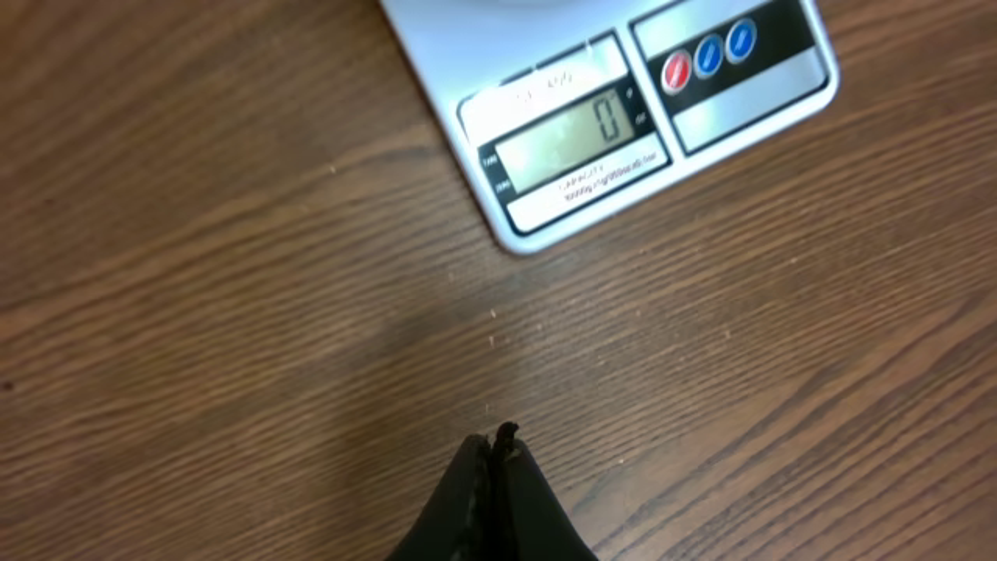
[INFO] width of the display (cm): 2.1
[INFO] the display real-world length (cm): 5.1
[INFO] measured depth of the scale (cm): 19.1
